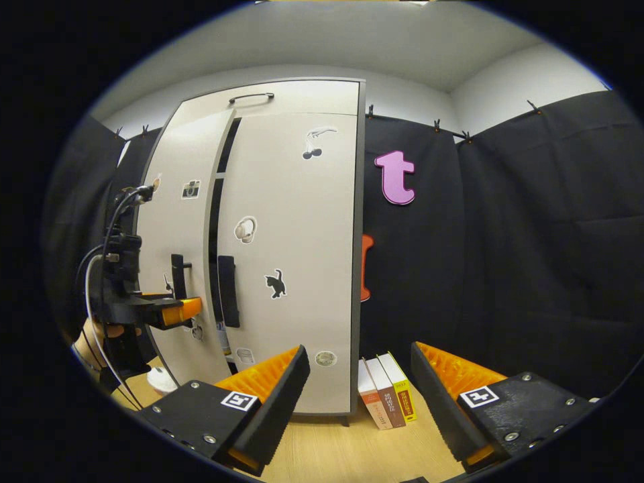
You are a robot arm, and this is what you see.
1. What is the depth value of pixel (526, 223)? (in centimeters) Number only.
57
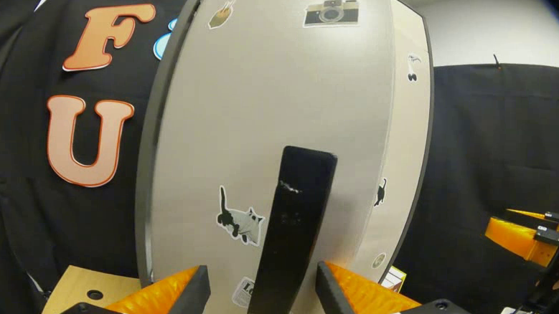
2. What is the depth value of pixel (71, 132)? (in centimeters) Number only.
49
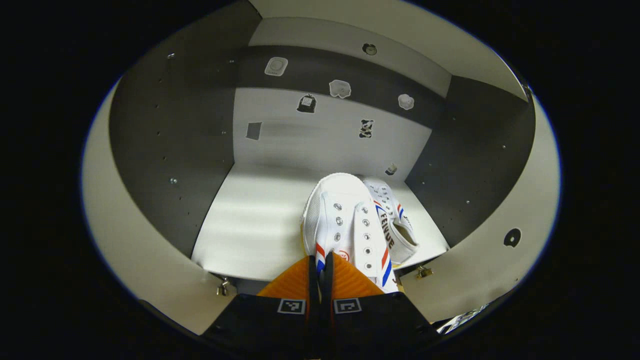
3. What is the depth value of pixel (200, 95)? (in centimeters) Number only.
13
